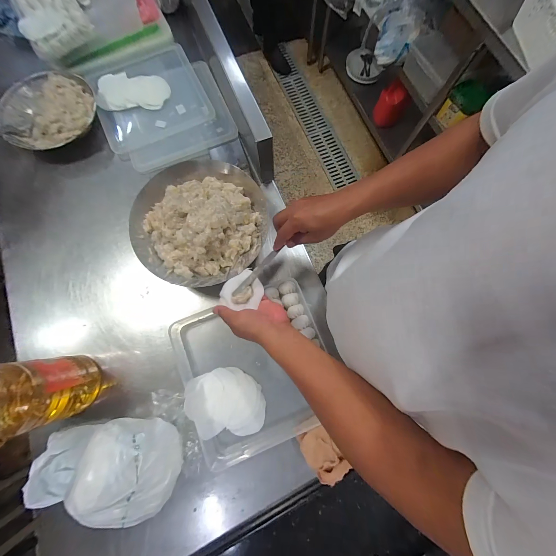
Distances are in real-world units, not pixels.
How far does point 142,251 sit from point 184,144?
343 mm

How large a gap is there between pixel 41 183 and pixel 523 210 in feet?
2.976

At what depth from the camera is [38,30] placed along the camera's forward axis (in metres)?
0.609

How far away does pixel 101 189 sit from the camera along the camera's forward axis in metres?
0.616

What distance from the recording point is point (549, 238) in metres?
0.144

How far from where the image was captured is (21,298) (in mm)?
542

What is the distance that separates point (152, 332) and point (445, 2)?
1635 millimetres

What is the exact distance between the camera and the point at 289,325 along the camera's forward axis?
1.267 feet

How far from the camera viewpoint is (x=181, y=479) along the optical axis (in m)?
0.440

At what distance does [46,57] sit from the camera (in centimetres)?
62.9

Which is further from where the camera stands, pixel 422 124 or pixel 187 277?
pixel 422 124

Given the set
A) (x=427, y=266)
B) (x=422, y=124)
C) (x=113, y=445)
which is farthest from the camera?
(x=422, y=124)

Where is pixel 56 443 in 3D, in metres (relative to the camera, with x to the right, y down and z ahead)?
(-0.426, 0.319, 0.451)

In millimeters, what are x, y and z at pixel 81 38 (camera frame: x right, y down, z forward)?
(-525, -640, 626)

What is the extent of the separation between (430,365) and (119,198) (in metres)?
0.738

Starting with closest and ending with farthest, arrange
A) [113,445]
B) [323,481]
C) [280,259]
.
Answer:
[113,445] < [323,481] < [280,259]

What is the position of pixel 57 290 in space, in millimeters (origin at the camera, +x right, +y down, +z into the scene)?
(-521, 31, 553)

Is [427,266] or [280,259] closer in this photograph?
[427,266]

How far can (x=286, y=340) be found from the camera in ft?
1.214

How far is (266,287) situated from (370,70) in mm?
1749

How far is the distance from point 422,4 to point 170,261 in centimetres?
150.2

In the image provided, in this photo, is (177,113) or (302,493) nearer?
(302,493)

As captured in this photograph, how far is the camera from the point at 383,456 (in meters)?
0.251
